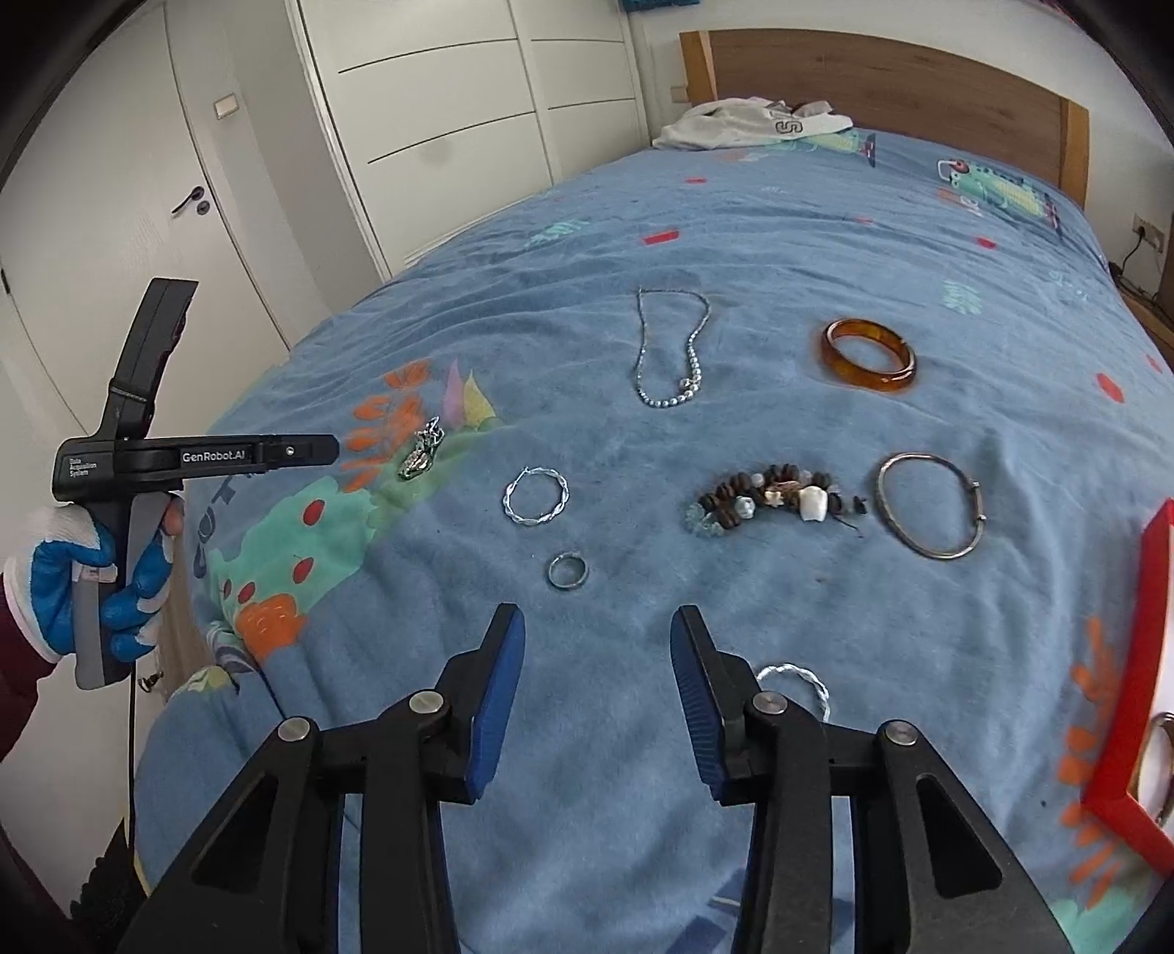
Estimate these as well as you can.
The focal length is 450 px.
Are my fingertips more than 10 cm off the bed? No
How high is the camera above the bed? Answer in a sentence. It's 19 cm up.
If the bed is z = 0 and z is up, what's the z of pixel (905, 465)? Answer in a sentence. It's 0 cm up.
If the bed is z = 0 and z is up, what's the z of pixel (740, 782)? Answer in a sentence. Its height is 11 cm.
